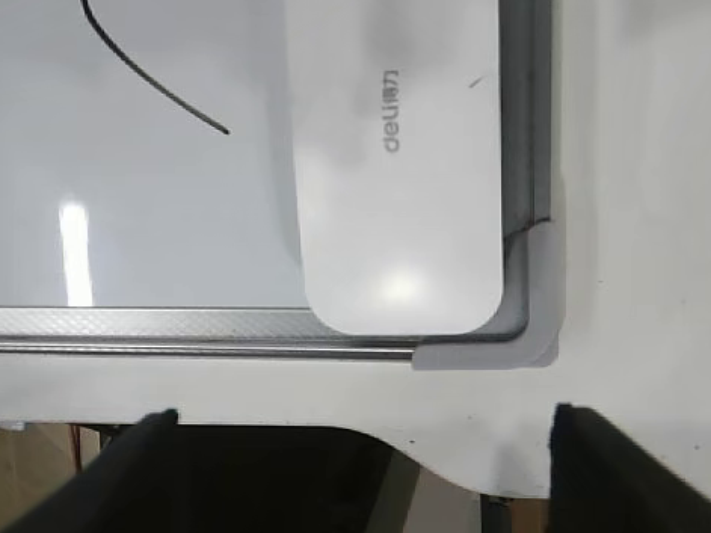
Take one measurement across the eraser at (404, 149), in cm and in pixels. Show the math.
Real span ≈ 5.8 cm
Opposite edges: (294, 151), (500, 149)
Apparent span = √((500 - 294)² + (151 - 149)²) = 206 px
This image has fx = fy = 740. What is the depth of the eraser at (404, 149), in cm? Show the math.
Distance = focal length × real span / apparent span = 740 × 5.8 / 206 = 20.8 cm
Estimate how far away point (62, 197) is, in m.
0.263
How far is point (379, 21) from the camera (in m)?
0.204
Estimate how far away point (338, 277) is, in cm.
22.0
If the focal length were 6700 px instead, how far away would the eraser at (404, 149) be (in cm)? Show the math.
Distance = focal length × real span / apparent span = 6700 × 5.8 / 206 = 188.6 cm
